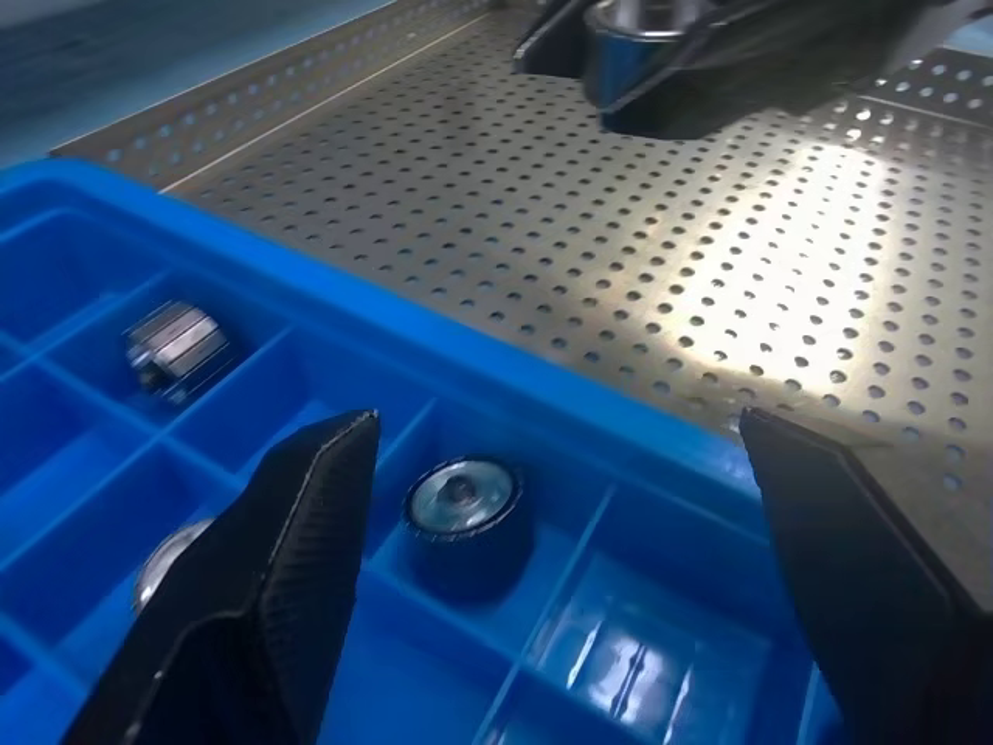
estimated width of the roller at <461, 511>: 3.5 centimetres
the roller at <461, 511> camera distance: 16.4 centimetres
